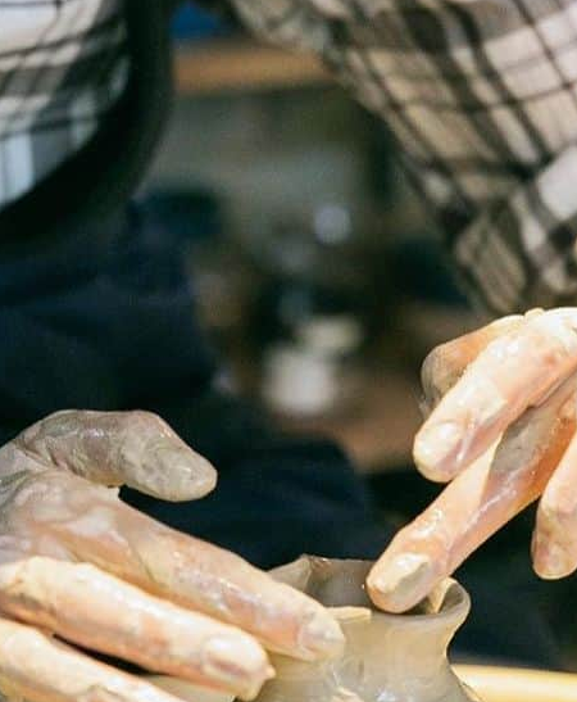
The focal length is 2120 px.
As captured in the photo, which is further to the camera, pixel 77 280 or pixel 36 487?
pixel 77 280

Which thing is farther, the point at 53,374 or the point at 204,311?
the point at 204,311

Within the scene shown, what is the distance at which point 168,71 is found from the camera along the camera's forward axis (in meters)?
1.14

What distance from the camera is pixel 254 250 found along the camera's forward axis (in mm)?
2455

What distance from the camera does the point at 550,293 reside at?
3.99ft

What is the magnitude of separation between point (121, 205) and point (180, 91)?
1.14m

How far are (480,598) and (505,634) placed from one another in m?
0.02

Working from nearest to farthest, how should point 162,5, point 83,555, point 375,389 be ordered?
point 83,555 < point 162,5 < point 375,389

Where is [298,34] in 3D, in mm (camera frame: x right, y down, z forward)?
(6, -188, 1255)

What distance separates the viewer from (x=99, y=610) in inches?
28.7

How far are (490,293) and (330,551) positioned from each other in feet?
0.76

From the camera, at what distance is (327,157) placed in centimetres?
260

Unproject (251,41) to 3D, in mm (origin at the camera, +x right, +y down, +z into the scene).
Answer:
(-38, -318, 2182)

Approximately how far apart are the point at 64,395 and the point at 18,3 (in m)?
0.22

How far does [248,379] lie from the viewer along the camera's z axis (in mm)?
2385

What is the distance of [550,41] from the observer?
45.8 inches

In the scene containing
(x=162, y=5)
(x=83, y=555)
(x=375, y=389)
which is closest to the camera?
(x=83, y=555)

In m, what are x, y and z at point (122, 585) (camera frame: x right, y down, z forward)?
(-0.06, 0.08, 0.74)

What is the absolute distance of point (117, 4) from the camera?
114 cm

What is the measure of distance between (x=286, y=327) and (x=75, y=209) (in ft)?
3.87

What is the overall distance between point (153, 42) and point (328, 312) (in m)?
1.24

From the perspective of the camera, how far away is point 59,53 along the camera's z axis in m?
1.12

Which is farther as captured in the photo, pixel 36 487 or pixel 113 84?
pixel 113 84
